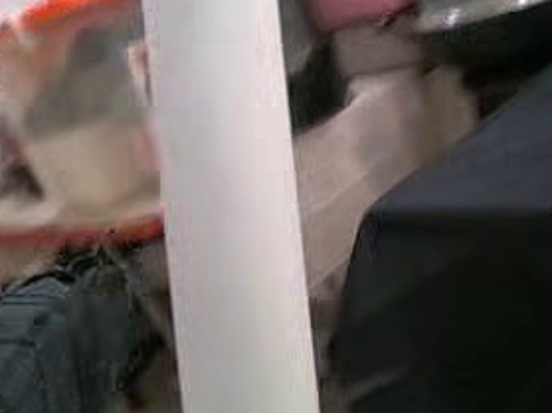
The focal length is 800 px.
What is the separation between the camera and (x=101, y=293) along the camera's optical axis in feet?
0.33

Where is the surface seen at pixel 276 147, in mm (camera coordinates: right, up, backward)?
(0, 13, -179)

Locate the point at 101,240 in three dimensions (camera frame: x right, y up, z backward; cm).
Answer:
(-23.7, -4.6, -110.5)

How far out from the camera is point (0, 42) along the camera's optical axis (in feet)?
3.60

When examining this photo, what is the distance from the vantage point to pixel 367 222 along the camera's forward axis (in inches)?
29.96

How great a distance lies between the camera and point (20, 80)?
1.14 m

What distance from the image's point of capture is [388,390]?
2.611 ft

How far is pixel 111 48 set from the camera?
104.4 cm

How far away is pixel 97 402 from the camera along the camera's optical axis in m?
0.09

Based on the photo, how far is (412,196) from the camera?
74.8cm

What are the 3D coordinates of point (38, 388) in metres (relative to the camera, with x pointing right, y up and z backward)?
(-0.022, -0.017, -0.077)

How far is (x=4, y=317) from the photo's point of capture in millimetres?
83
